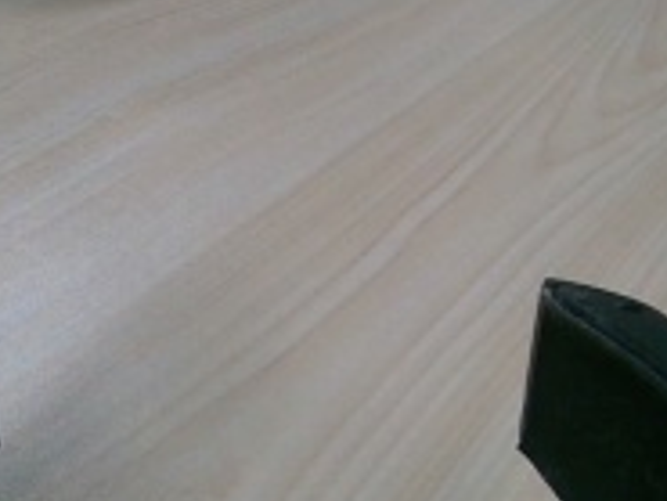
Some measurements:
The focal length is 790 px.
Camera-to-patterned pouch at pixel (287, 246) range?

No patterned pouch in this image

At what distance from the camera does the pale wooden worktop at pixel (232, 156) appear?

184 millimeters

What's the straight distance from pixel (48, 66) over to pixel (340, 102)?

77 millimeters

